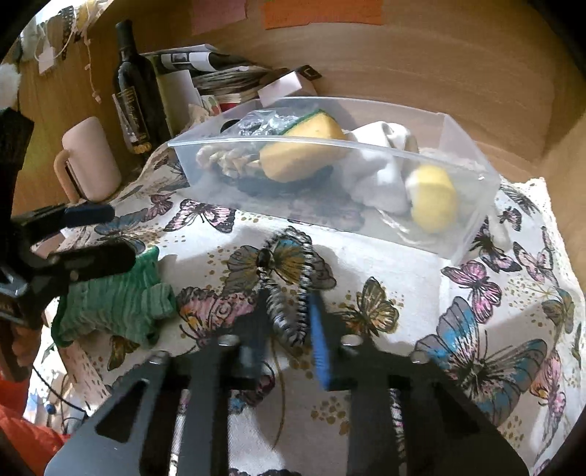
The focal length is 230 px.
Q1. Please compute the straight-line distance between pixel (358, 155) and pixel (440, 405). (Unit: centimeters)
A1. ~12.7 centimeters.

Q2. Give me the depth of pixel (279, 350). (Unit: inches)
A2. ~4.3 inches.

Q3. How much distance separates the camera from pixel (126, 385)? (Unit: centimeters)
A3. ~4.8 centimeters.

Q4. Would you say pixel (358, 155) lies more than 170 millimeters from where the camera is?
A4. No.

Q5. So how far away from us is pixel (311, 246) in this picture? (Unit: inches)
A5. ~6.0 inches.

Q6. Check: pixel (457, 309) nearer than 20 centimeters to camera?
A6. Yes.

